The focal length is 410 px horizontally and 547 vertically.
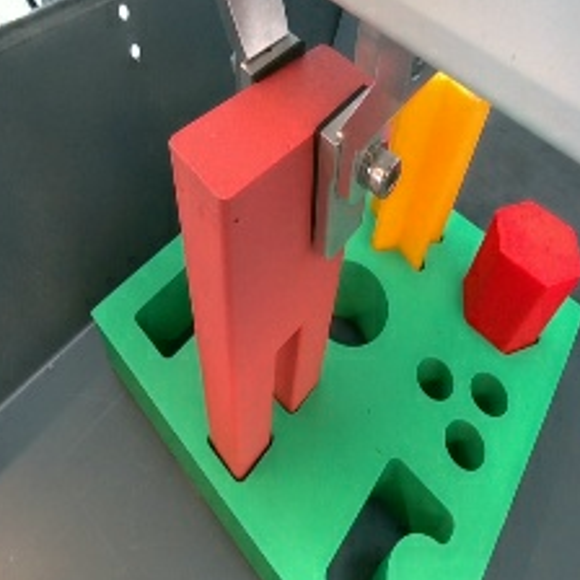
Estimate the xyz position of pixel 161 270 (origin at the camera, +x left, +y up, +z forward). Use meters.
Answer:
(0.083, 0.010, 0.262)

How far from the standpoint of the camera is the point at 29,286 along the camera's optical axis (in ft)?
0.837

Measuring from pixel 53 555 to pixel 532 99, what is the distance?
26.9 cm

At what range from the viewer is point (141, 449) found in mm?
255

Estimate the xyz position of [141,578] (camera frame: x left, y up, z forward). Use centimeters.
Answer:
(8.2, -11.9, 22.2)

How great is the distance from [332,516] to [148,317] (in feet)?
0.471

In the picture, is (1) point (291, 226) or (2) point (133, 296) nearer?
(1) point (291, 226)

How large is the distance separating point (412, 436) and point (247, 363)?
0.116 meters

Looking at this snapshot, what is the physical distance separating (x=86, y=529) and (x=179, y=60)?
241 millimetres

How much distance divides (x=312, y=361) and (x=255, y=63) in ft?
0.388

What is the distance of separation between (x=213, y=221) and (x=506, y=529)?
0.803 feet

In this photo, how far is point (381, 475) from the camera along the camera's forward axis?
21.5 centimetres

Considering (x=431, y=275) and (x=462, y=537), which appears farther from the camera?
(x=431, y=275)

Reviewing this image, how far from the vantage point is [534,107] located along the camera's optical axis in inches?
2.59

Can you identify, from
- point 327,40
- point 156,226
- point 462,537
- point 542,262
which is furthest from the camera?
point 327,40

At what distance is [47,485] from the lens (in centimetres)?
24.1

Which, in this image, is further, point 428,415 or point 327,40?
point 327,40

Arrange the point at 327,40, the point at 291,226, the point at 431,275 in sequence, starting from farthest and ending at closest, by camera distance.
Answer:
1. the point at 327,40
2. the point at 431,275
3. the point at 291,226

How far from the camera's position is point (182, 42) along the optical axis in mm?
290

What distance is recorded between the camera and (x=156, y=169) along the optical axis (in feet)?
0.999

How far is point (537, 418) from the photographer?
232 millimetres

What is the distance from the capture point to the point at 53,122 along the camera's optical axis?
0.240 meters

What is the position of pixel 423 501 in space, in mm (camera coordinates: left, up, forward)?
(-71, -84, 216)
